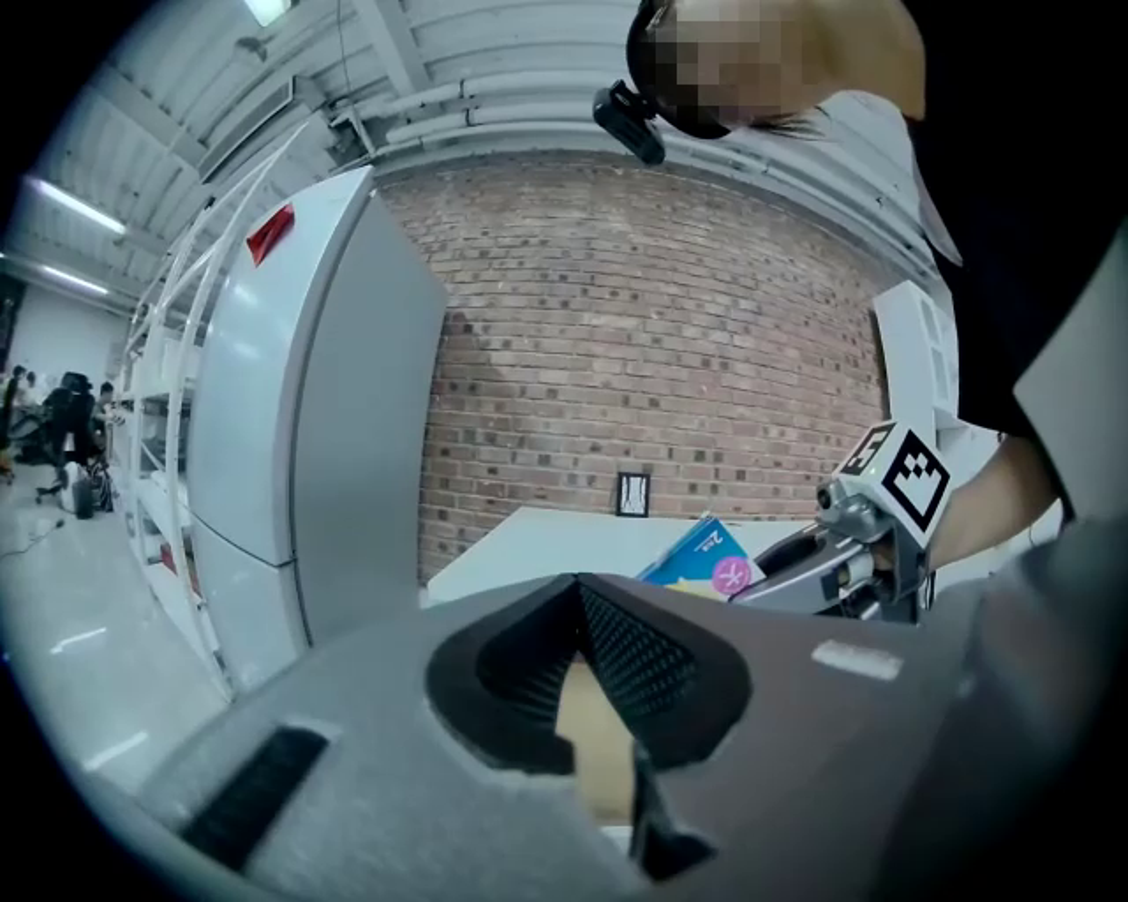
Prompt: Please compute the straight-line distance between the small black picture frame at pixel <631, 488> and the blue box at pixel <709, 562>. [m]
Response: approximately 0.706 m

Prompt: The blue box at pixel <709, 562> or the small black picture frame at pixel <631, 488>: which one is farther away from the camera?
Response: the small black picture frame

